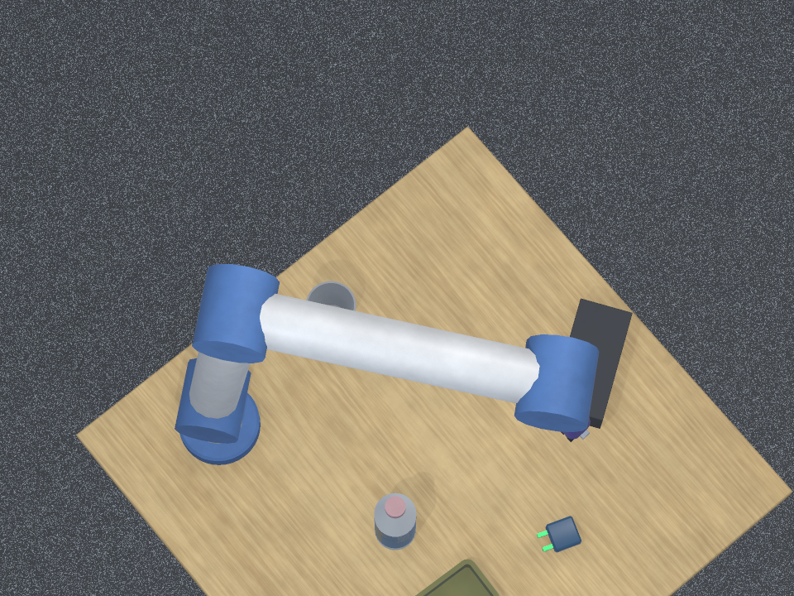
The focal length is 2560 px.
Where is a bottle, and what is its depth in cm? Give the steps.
Position in the image: (394, 521)
Endpoints: (375, 521), (415, 521)
Apparent span = 415 − 375 = 40 px
Actual span ≈ 5.9 cm
Depth = focal length × actual span ÷ apparent span = 2560 × 5.9 ÷ 40 = 377.6 cm
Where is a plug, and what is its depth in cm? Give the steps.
Position in the image: (562, 535)
Endpoints: (553, 522), (563, 549)
Apparent span = √((563 − 553)² + (549 − 522)²) = 29 px
Actual span ≈ 4.4 cm
Depth = focal length × actual span ÷ apparent span = 2560 × 4.4 ÷ 29 = 388.4 cm
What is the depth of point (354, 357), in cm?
322.1
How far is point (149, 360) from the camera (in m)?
4.711
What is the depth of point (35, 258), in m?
4.766
